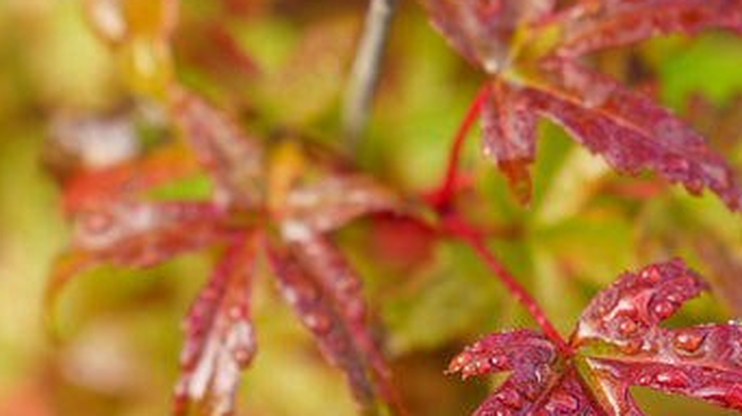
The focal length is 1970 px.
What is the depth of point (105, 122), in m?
0.211
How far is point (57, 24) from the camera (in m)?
0.245
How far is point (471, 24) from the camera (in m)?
0.172
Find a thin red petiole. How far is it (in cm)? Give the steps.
Location: (504, 278)
Endpoints: (448, 215), (569, 354)
Size in the image = sqrt((569 - 448)**2 + (354 - 215)**2) = 184 px
Physical size ~ 1.7 cm
Distance = focal length * physical size / size in the image = 1970 * 1.7 / 184 = 18.2 cm
